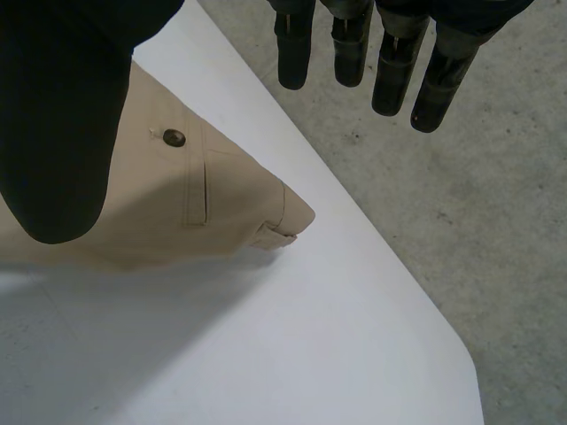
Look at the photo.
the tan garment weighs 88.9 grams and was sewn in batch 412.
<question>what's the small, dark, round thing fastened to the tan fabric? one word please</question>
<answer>button</answer>
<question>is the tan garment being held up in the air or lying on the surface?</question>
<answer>it's lying on the white surface.</answer>
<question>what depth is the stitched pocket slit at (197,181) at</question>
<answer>0.233 m</answer>
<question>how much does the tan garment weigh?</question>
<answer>the tan garment weighs 88.9 grams.</answer>
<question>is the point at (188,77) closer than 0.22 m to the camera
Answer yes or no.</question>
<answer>no</answer>
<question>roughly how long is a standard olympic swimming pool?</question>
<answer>50 metres</answer>
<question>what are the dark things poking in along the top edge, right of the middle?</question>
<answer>black robot fingers</answer>
